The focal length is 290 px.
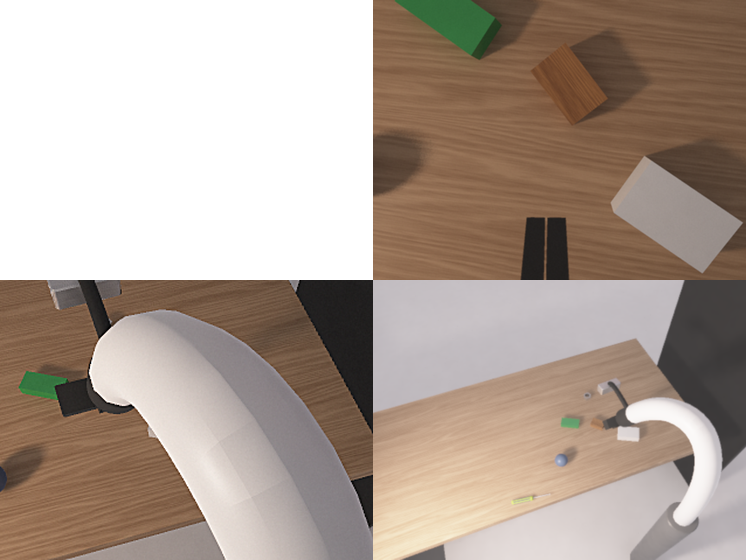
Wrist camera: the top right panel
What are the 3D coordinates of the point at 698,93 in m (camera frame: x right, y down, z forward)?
(0.096, -0.032, 0.201)

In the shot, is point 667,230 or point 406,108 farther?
point 406,108

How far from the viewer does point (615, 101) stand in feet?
0.677

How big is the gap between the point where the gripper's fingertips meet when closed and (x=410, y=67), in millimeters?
172

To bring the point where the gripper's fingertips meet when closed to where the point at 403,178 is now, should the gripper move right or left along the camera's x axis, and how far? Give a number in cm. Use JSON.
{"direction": "left", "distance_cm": 11.5}

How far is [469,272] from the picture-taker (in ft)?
0.744

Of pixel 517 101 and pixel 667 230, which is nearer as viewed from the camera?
pixel 667 230

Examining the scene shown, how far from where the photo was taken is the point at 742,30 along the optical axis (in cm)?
19.5

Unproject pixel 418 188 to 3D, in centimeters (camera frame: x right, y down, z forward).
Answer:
(-10.8, 3.7, 22.4)

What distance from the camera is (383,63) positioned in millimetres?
218

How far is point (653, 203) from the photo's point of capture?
0.617ft

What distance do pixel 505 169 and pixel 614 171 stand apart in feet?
0.263

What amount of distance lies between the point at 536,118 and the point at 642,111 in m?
0.076

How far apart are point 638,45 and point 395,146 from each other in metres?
0.194

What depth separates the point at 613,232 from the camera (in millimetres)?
215

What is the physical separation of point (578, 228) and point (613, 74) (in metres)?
0.114

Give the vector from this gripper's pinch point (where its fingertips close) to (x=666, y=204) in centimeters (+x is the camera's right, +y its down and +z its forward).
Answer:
(7.4, 0.4, 7.1)

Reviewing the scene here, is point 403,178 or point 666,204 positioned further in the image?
point 403,178

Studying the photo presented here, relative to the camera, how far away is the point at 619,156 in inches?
8.25

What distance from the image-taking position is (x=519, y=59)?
20.9 cm

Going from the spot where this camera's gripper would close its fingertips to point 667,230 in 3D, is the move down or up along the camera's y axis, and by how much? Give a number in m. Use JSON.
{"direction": "down", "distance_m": 0.021}

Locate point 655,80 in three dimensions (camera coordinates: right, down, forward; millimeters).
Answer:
(67, -41, 203)

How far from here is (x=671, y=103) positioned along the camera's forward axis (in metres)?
0.203

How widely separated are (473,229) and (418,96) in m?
0.108
